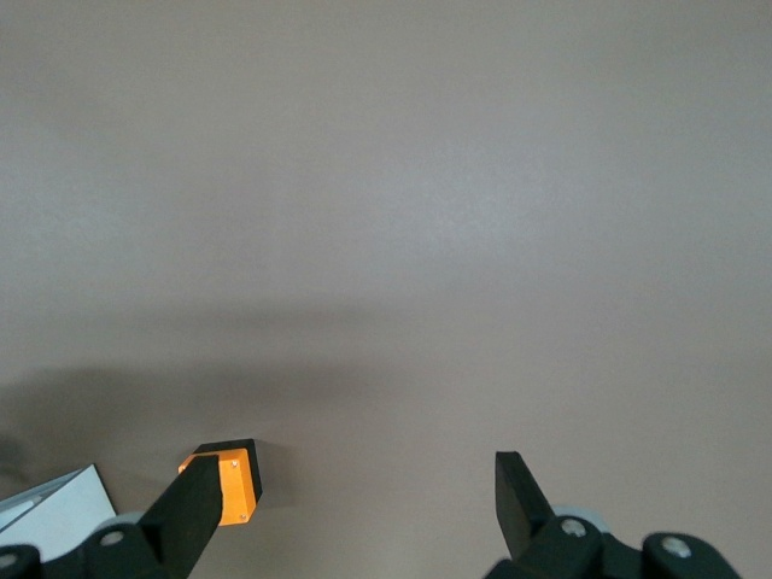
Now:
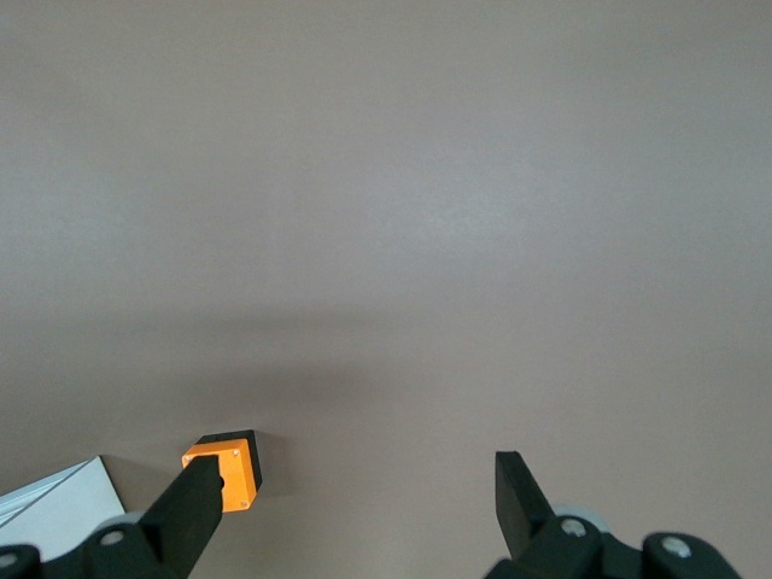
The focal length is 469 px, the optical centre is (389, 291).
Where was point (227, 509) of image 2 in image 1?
[225, 522]
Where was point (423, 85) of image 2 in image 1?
[434, 80]
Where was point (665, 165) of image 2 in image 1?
[686, 167]
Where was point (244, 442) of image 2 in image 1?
[243, 452]
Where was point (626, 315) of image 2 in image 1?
[643, 323]
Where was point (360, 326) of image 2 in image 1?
[365, 332]
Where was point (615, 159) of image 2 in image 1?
[634, 160]
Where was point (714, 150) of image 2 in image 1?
[738, 151]
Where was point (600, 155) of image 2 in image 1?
[618, 155]
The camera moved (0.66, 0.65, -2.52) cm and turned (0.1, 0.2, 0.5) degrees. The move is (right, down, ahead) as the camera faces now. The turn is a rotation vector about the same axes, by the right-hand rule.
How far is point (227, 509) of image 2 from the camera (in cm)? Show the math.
Match in image 1: (225, 522)
Lens distortion: small
With the camera's turn undone = (225, 522) rotated by (-0.1, -0.2, -0.5) degrees = (225, 525)
Shift in y = 525 − 509 = 16 px
Pixels from centre = 525 − 291 = 234 px
Depth = (focal length × move down − pixels from centre × move ahead) / shift = (469 × 0.65 − 234 × (-2.52)) / 16 = (304.85 − (-589.68)) / 16 = 894.53 / 16 = 55.9 cm
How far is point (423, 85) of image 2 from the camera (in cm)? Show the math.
Match in image 1: (434, 80)
Lens distortion: small
With the camera's turn undone = (434, 80) rotated by (-0.1, -0.2, -0.5) degrees = (430, 81)
Shift in x = 430 − 423 = 7 px, too small to triangulate
Depth ≈ 58.0 cm
